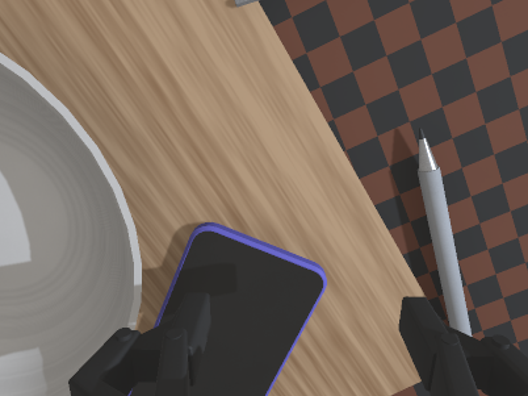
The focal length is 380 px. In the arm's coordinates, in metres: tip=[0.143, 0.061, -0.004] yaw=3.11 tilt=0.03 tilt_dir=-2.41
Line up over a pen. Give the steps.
Pen: at (441, 237)
Where the gripper would land: (295, 243)
Error right in the image ~ 0.070 m
Error up in the image ~ 0.007 m
Image right, in the arm's axes = (cos(yaw), sin(yaw)) = (cos(3.11), sin(3.11)) = (-1.000, 0.032)
Image up, in the arm's axes = (-sin(yaw), cos(yaw)) = (-0.032, -1.000)
Move = error right * image right + error up * image up = 0.070 * (-1.000, 0.032) + 0.007 * (-0.032, -1.000) = (-0.070, -0.005) m
Target = tip + move = (0.143, 0.061) + (-0.070, -0.005) = (0.073, 0.056) m
Distance to move = sqrt((-0.070)**2 + (-0.005)**2) = 0.070 m
Lined up already (within 0.02 m)? 0.070 >= 0.02, so no
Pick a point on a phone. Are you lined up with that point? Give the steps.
Phone: at (243, 315)
Where the gripper would land: (295, 243)
Error right in the image ~ -0.027 m
Error up in the image ~ -0.038 m
Image right, in the arm's axes = (cos(yaw), sin(yaw)) = (cos(3.11), sin(3.11)) = (-1.000, 0.032)
Image up, in the arm's axes = (-sin(yaw), cos(yaw)) = (-0.032, -1.000)
Move = error right * image right + error up * image up = -0.027 * (-1.000, 0.032) + (-0.038) * (-0.032, -1.000) = (0.028, 0.037) m
Target = tip + move = (0.143, 0.061) + (0.028, 0.037) = (0.171, 0.098) m
Distance to move = sqrt(0.028**2 + 0.037**2) = 0.046 m
Lined up (within 0.02 m)? 0.046 >= 0.02, so no
